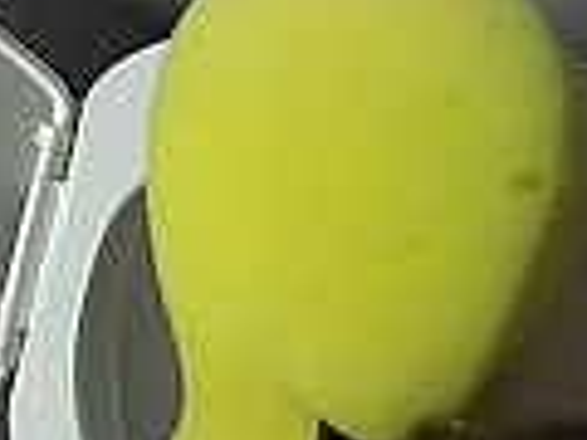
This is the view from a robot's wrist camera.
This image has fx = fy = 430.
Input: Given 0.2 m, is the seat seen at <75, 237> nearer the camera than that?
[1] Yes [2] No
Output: [2]
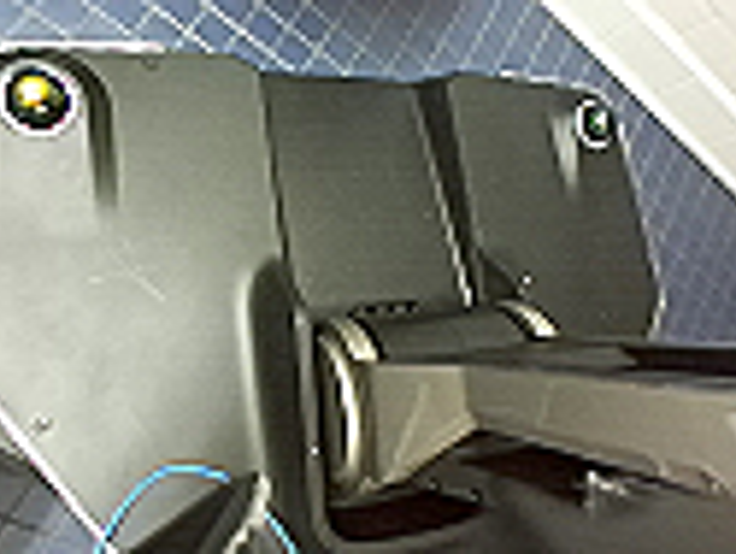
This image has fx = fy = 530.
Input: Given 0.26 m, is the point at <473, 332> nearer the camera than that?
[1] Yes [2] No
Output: [2]
